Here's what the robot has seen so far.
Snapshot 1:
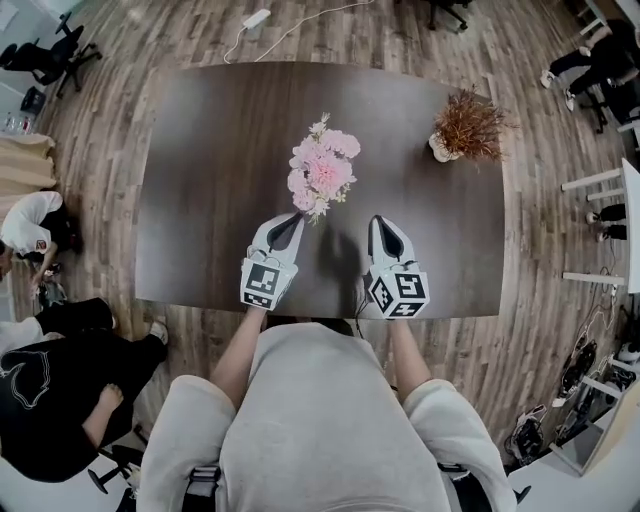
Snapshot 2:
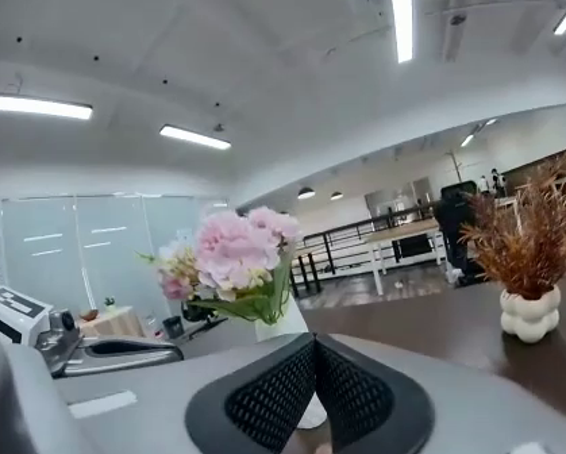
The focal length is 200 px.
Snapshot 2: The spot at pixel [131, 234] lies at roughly 2.89 m from the camera.
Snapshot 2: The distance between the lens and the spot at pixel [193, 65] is 2.40 m.
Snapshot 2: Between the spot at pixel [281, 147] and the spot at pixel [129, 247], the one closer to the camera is the spot at pixel [129, 247].
